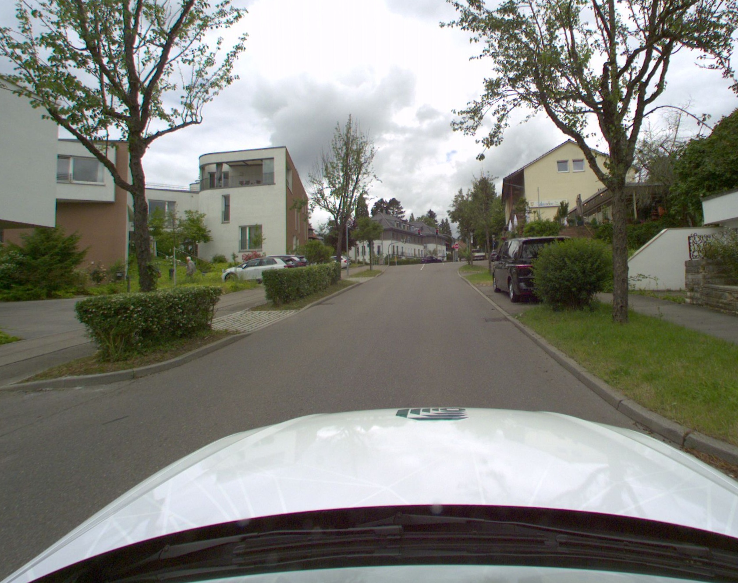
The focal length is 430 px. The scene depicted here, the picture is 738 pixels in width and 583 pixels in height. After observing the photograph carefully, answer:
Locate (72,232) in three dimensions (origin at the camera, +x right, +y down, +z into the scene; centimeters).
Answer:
(-1798, -374, 2877)

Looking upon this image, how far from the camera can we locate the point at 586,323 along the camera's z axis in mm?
6632

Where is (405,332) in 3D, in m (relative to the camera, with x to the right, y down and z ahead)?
(0.75, 0.78, 8.32)

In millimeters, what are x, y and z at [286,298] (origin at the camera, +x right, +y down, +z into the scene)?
(-2586, 171, 14494)

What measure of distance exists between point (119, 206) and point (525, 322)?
2840 cm

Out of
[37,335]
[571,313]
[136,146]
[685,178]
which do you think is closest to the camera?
[136,146]

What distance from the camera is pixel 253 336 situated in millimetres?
9245

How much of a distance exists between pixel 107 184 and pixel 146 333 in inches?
1000

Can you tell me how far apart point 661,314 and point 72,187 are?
3145 centimetres

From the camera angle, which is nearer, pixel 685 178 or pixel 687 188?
pixel 687 188

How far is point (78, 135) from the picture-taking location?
6815mm

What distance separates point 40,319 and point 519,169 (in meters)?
35.6

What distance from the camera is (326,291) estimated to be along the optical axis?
62.1 ft

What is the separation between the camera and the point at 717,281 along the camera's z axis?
896 centimetres

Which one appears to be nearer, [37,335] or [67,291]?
[37,335]

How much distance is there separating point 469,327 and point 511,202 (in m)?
43.7

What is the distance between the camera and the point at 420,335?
26.3ft

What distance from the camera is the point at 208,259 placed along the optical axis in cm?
4097

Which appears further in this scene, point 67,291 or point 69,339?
point 67,291

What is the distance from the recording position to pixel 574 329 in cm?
646

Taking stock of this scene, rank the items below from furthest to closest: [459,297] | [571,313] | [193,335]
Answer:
[459,297] > [193,335] > [571,313]

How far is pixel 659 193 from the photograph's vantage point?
987 inches

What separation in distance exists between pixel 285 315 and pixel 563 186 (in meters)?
33.6
